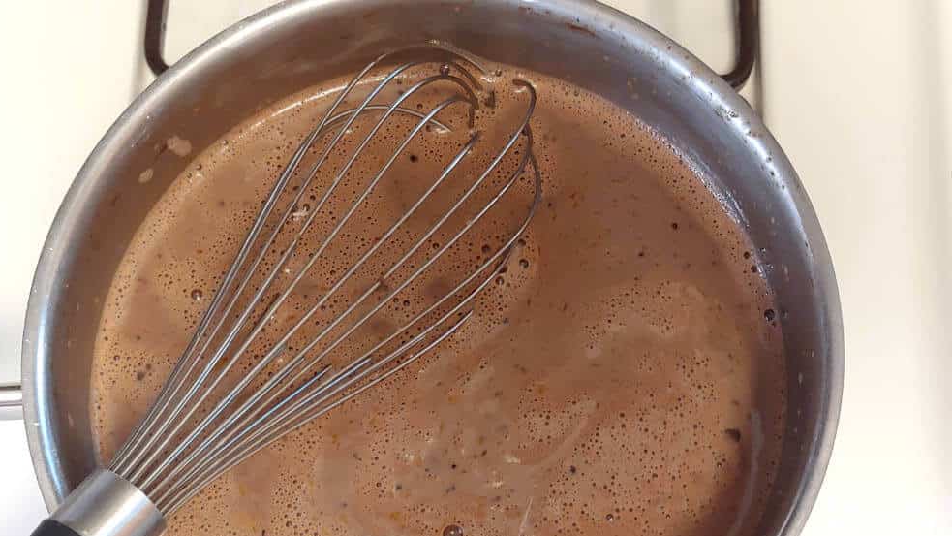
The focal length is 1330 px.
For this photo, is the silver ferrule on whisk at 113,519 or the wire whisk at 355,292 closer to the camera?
silver ferrule on whisk
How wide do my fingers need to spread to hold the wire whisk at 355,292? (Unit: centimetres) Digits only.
6.4
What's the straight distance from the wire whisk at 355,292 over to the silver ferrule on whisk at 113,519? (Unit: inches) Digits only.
4.4
